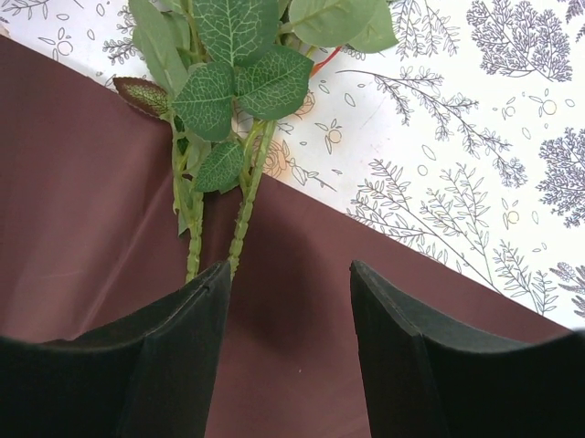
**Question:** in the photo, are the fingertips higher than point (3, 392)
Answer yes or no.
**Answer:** Yes.

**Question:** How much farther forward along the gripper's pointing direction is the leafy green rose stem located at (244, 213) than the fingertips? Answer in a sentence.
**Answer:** The axial distance from the jaws to the leafy green rose stem located at (244, 213) is 3.7 cm.

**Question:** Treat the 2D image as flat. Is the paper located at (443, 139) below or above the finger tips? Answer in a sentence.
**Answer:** The paper located at (443, 139) appears above the finger tips in the 2D image.

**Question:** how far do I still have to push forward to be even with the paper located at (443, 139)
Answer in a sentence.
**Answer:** The forward distance from the fingertips along the tool axis to the paper is 9.3 cm.

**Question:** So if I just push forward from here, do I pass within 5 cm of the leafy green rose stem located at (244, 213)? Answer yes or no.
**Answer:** yes

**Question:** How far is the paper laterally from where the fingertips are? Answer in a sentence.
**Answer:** I need to move sideways to line up with the paper, and the move is 9.0 cm right.

